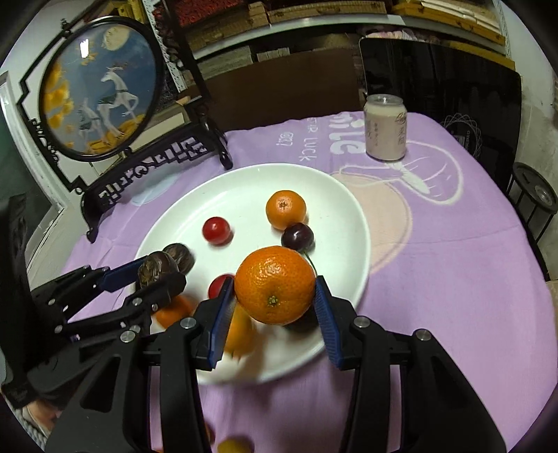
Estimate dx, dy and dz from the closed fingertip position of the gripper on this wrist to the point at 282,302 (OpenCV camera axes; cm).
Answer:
(0.2, 0.0, -3.0)

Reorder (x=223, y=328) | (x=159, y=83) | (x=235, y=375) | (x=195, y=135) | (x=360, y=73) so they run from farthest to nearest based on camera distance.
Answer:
(x=360, y=73) > (x=195, y=135) > (x=159, y=83) > (x=235, y=375) > (x=223, y=328)

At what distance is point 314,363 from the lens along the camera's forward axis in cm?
13.8

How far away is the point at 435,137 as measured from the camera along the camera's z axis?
27.9 cm

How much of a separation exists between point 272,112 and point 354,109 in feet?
1.282

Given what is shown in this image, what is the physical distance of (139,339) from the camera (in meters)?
0.062

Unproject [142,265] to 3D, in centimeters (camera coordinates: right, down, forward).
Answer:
(-11.2, 3.1, 15.2)

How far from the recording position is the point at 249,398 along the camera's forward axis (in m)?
0.128

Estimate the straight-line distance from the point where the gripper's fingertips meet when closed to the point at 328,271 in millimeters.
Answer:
68

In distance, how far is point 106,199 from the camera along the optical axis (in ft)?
1.299

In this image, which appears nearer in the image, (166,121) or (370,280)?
(370,280)

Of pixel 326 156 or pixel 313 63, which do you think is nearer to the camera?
pixel 326 156

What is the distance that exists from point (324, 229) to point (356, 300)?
95 millimetres

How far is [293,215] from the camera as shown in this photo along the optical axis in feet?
0.668

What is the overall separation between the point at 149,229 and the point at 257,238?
0.692ft

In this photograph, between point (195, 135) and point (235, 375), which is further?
point (195, 135)

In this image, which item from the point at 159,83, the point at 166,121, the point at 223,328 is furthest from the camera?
the point at 166,121

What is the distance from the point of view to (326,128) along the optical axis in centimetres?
38.7

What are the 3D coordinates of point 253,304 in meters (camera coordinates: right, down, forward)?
(-0.011, 0.038, 0.101)

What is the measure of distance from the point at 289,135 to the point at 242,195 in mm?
202

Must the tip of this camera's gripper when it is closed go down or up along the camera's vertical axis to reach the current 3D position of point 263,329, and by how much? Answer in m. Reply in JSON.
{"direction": "down", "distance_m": 0.046}

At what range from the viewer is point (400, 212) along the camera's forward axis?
0.674ft

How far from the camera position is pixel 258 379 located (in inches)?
4.35

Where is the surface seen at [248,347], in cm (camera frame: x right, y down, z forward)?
(-2.1, 8.9, 14.2)

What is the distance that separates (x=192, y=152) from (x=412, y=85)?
2.654m

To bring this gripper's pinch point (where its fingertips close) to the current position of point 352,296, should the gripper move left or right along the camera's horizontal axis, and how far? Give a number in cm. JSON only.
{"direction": "right", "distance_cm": 5.1}

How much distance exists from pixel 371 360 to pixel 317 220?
177 mm
